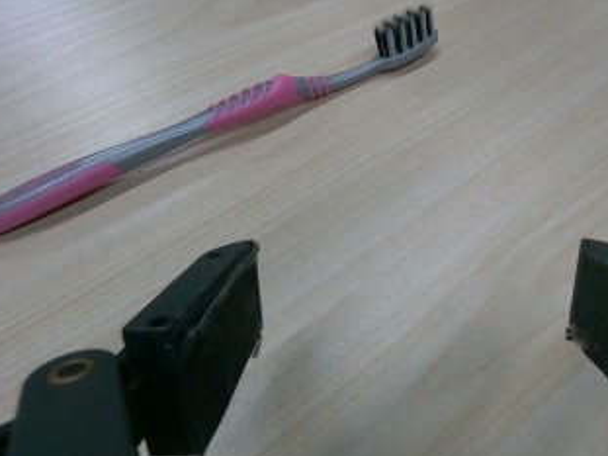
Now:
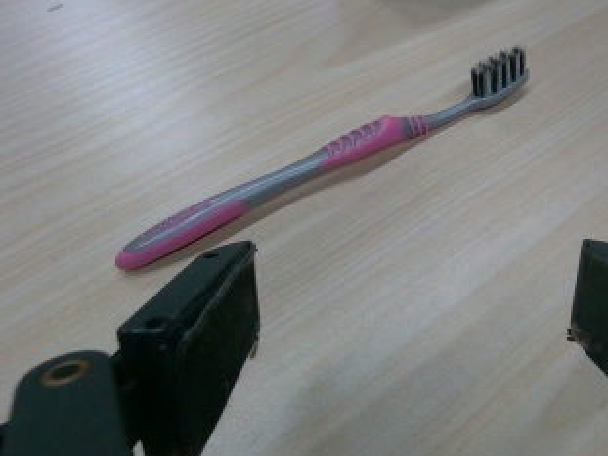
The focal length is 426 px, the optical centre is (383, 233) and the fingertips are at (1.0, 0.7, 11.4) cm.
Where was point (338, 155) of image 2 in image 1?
[224, 116]
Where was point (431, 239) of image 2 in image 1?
[321, 203]
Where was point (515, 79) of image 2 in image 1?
[422, 39]
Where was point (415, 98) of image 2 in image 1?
[320, 60]
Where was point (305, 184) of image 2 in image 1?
[191, 147]
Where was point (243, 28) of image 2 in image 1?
out of view
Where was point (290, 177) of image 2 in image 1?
[171, 137]
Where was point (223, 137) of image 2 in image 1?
[109, 97]
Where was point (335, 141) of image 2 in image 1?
[223, 101]
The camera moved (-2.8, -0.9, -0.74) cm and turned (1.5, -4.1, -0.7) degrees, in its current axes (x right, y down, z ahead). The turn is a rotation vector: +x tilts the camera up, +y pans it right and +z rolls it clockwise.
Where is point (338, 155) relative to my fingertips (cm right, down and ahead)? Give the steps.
Match in image 1: (224, 116)
Lens distortion: small
With the camera's turn undone = (224, 116) rotated by (-1.5, 4.1, 0.7) degrees = (260, 129)
Disparity in x = 260 - 338 = -78 px
Pixels from centre = 260 - 383 = -123 px
Depth = (focal length × move right - pixels from centre × move ahead) / disparity = (426 × (-2.8) - (-123) × (-0.74)) / (-78) = (-1192.8 - 91.02) / (-78) = -1283.82 / (-78) = 16.5 cm
Right of the camera = (x - centre x) × depth / focal length = (338 - 383) × 16.5 / 426 = -1.7 cm
Down from the camera = (y - centre y) × depth / focal length = (155 - 233) × 16.5 / 426 = -3.0 cm
Offset = (right, down, depth) - fingertips = (-1.7, -3.0, 16.5) - (1.0, 0.7, 11.4) = (-2.7, -3.7, 5.1) cm
If I closed now, would that point be between the fingertips? no
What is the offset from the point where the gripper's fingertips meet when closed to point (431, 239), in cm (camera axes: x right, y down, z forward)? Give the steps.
Match in image 1: (321, 203)
Lens distortion: small
With the camera's turn undone = (321, 203) rotated by (-1.5, 4.1, 0.7) degrees = (352, 214)
Disparity in x = 352 - 431 = -79 px
Pixels from centre = 352 - 383 = -31 px
Depth = (focal length × move right - pixels from centre × move ahead) / disparity = (426 × (-2.8) - (-31) × (-0.74)) / (-79) = (-1192.8 - 22.94) / (-79) = -1215.74 / (-79) = 15.4 cm
Right of the camera = (x - centre x) × depth / focal length = (431 - 383) × 15.4 / 426 = 1.7 cm
Down from the camera = (y - centre y) × depth / focal length = (239 - 233) × 15.4 / 426 = 0.2 cm
Offset = (right, down, depth) - fingertips = (1.7, 0.2, 15.4) - (1.0, 0.7, 11.4) = (0.7, -0.5, 4.0) cm
If I closed now, would that point be between the fingertips? no
